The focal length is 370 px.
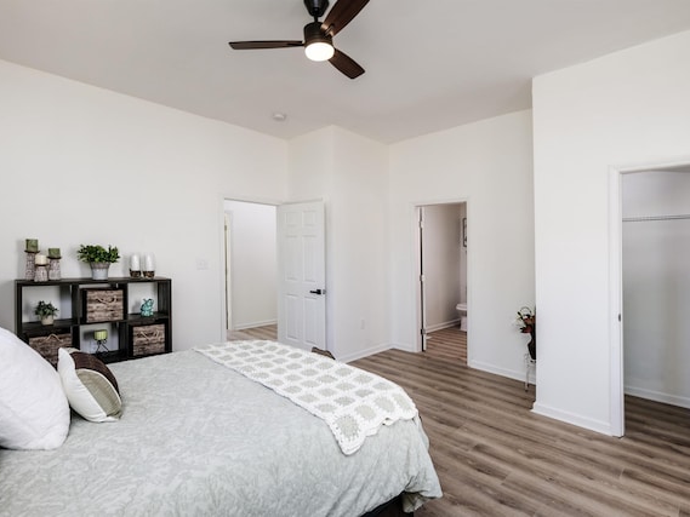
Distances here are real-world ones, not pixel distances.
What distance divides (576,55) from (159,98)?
373 cm

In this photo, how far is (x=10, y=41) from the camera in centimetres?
274

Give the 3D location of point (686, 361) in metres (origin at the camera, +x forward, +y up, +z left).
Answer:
(3.07, -0.90, -3.00)

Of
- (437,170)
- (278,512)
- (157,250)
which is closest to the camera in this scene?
(278,512)

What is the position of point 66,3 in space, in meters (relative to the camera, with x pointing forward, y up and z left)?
(2.30, 1.56, 1.69)

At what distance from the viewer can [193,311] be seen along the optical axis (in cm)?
409

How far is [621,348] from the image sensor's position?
2732 mm

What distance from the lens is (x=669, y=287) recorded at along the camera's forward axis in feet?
10.4

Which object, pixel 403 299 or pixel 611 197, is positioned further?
pixel 403 299

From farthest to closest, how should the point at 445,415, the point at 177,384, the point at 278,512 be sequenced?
the point at 445,415, the point at 177,384, the point at 278,512

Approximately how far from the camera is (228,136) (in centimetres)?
439

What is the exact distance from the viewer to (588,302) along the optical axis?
2.84m

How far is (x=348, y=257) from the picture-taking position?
15.3 feet

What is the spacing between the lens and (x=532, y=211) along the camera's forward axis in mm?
3809

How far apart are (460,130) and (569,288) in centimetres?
237

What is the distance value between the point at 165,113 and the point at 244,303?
357 cm

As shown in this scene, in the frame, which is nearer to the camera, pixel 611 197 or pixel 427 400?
pixel 611 197

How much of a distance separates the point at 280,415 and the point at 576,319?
2.56 meters

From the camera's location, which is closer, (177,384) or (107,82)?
(177,384)

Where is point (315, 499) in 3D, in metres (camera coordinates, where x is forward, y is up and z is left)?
(1.37, -0.90, 0.11)

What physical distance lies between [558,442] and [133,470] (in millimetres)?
2724

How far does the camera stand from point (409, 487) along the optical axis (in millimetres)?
1657

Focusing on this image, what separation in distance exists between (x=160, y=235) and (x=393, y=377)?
2.88 metres
